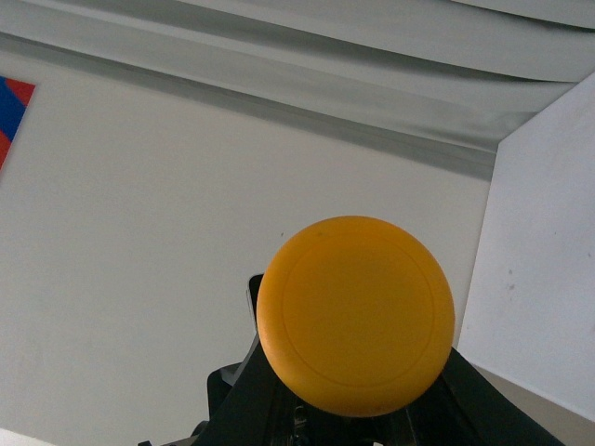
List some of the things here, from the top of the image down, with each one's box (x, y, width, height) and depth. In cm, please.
- gray fabric curtain: [0, 0, 595, 160]; 58.8 cm
- red and blue poster: [0, 76, 34, 92]; 86.0 cm

